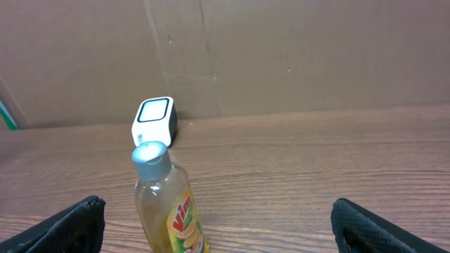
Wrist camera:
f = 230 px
* **the bottle depth along approach from fingertips:** 8.8 centimeters
* **L/R of the bottle w.r.t. gripper:** Left
